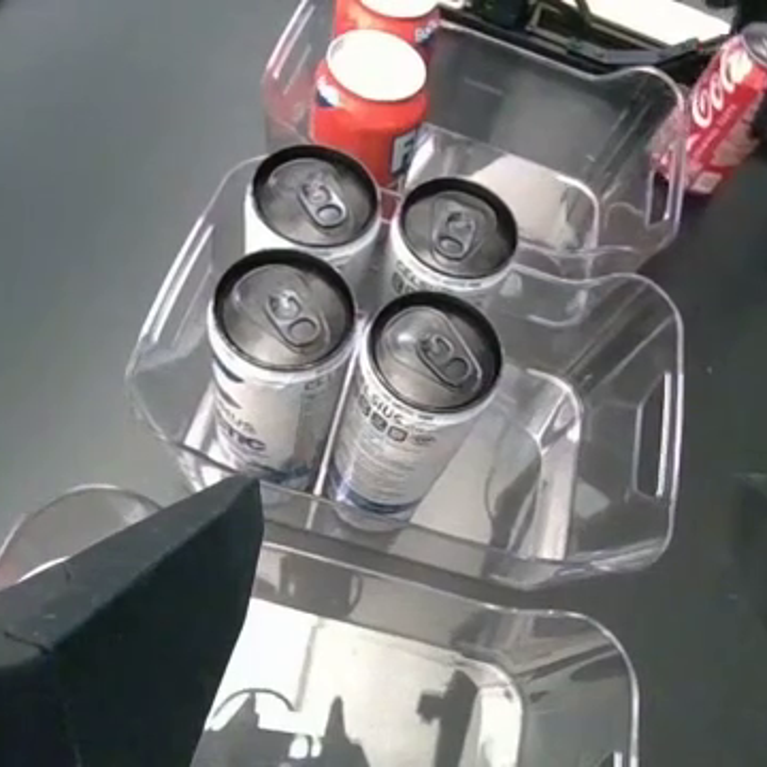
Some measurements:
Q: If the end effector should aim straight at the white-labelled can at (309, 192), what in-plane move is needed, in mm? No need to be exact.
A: 64 mm to the left and 35 mm up
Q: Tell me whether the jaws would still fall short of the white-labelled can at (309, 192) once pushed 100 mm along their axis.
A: yes
